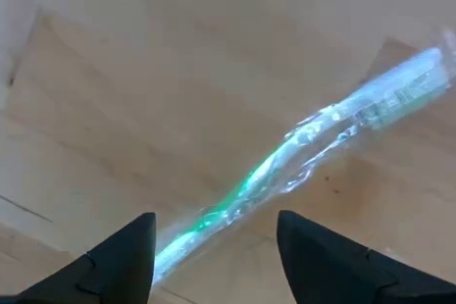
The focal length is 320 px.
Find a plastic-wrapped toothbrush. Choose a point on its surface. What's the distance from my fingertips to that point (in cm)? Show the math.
Where the fingertips would meet: at (223, 227), depth ≈ 10.9 cm
Plastic-wrapped toothbrush: at (408, 86), depth ≈ 11.7 cm
Forward = object depth − fingertip depth = 11.7 − 10.9 = 0.8 cm
Right of the fingertips ≈ 6.9 cm
Down from the fingertips ≈ -5.0 cm
Distance = √(forward² + right² + down²) = √(0.8² + 6.9² + (-5.0)²) = 8.6 cm
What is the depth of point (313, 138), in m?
0.124
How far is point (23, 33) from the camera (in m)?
0.126
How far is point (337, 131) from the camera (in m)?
0.122
